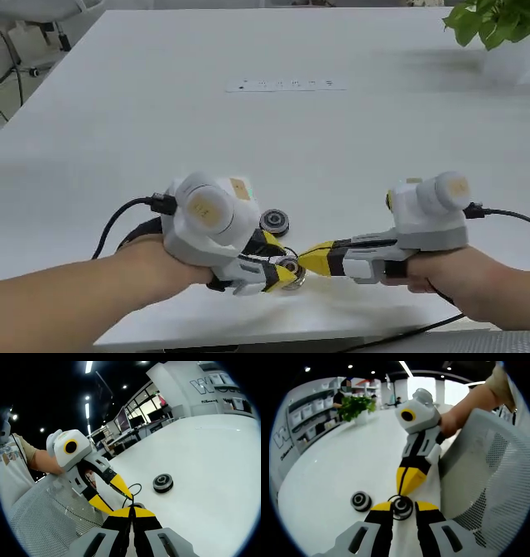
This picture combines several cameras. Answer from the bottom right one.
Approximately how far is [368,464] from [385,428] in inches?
12.80

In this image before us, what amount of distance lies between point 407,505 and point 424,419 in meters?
0.149

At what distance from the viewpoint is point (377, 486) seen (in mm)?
190

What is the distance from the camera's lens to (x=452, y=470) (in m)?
0.203

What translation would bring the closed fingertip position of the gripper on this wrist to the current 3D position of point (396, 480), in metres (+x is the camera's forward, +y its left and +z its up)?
(0.033, 0.013, 0.026)

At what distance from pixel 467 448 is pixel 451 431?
57 mm

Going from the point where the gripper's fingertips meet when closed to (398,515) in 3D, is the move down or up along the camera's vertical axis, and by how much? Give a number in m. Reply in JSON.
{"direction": "down", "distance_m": 0.033}

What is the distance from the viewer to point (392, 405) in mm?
1713

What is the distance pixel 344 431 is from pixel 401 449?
0.622 meters

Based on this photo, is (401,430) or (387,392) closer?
(401,430)

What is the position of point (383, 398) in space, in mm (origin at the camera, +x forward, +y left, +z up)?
(4257, 1148, 3882)

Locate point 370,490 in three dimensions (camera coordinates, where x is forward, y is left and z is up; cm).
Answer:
(18.1, 7.2, -6.7)

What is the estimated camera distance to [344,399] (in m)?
0.514

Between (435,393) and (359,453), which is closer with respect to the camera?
(359,453)

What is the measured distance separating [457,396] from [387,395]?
423.5 cm

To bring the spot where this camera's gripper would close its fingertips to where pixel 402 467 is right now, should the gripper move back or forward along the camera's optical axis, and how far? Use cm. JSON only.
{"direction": "forward", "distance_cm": 3.9}

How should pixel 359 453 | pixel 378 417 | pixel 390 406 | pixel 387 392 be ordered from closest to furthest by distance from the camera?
pixel 359 453 → pixel 378 417 → pixel 390 406 → pixel 387 392

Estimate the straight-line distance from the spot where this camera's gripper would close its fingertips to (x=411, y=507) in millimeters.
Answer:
29

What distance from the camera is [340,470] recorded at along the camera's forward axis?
23.7 cm

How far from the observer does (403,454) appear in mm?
172

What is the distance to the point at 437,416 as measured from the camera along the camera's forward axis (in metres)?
0.135

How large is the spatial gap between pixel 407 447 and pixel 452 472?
0.139 m

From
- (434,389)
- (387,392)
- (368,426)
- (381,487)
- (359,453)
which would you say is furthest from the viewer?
(387,392)

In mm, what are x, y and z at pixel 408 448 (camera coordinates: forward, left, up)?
(170, -12, 26)

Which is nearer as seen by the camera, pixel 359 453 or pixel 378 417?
pixel 359 453

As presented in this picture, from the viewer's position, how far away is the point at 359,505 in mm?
134

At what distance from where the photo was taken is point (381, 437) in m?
0.402
